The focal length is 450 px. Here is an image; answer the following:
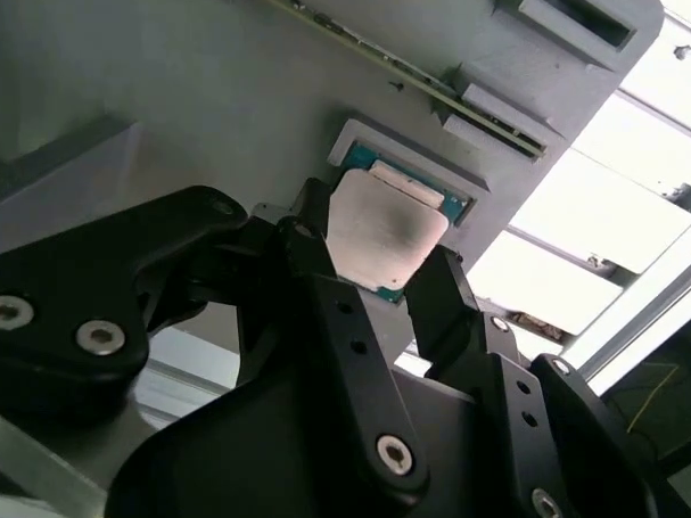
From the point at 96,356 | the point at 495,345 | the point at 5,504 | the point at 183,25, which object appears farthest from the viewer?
the point at 5,504

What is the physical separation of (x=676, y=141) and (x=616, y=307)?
7.6 centimetres

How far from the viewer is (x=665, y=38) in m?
0.147

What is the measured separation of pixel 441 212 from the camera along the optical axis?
163 millimetres

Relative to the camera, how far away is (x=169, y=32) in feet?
0.493

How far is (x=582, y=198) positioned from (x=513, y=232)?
2.9 centimetres

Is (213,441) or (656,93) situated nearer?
(213,441)

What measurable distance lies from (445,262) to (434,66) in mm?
65

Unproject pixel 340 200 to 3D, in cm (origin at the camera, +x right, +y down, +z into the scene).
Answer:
(-0.2, -2.1, 16.2)

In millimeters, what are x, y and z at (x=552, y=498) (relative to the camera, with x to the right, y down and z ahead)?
(32, 37, 69)

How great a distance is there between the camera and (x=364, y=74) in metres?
0.153

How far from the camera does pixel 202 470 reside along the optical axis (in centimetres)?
5.7

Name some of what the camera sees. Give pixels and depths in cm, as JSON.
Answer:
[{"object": "long narrow memory stick", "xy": [439, 89], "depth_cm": 13.5}, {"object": "cpu", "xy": [383, 225], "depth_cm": 16.6}]

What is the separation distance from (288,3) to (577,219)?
13.5 centimetres

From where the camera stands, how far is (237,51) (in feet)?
0.499

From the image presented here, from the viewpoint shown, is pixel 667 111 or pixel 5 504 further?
pixel 5 504

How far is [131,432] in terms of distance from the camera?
0.063 m

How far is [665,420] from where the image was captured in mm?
1371
